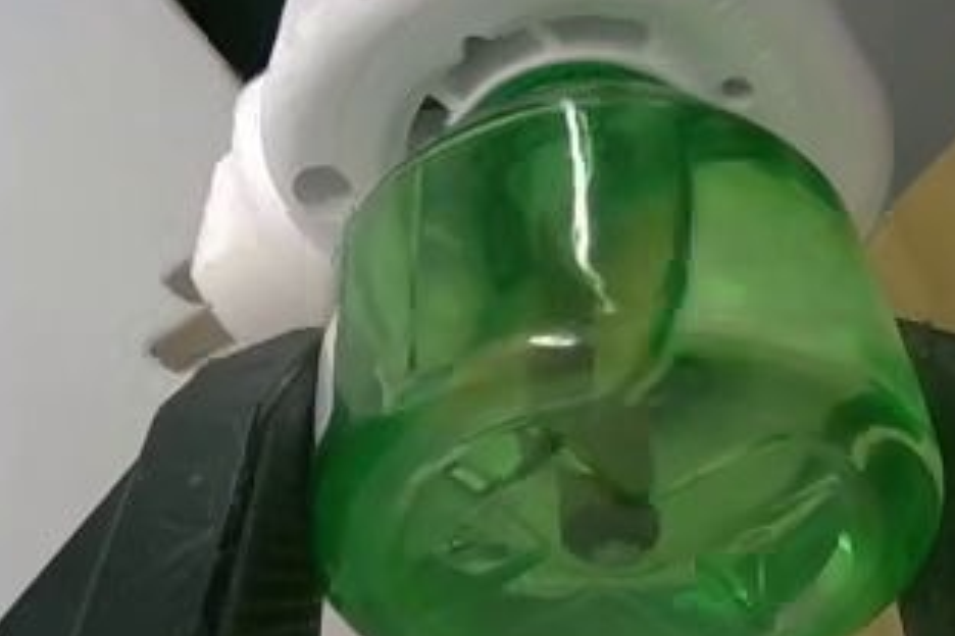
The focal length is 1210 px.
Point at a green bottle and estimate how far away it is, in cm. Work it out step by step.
Location: (629, 457)
Edges: (332, 360), (926, 419)
Span in the image = √((926 - 332)² + (419 - 360)²) = 597 px
Real span ≈ 3.9 cm
Distance from the camera = focal length · real span / span in the image = 1210 · 3.9 / 597 = 7.9 cm
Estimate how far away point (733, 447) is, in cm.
7.5
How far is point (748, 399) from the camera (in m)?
0.07
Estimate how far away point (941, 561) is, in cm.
8.2
